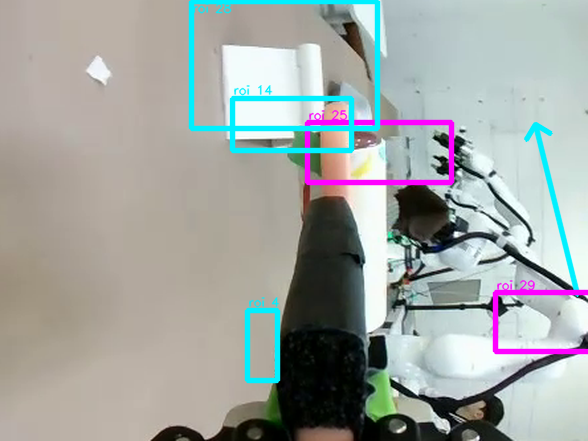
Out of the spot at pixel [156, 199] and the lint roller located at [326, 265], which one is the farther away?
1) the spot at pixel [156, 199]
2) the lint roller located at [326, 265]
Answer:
1
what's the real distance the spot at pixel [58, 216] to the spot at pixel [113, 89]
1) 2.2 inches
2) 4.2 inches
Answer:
2
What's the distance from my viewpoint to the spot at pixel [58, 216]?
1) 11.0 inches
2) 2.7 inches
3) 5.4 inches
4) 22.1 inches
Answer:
1
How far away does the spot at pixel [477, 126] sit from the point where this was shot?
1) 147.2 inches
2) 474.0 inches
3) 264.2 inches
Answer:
1
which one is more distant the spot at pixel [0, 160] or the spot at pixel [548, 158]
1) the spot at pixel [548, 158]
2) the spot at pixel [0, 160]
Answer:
1
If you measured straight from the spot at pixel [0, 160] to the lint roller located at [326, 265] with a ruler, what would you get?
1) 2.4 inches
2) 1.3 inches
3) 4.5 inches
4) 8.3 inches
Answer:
4
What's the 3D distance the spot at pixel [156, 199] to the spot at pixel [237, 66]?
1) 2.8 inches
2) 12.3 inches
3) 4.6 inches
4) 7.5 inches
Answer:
4
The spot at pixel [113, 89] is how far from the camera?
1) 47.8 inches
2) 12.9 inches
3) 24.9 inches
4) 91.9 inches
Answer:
2
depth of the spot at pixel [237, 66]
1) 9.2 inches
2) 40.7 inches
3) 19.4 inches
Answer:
3
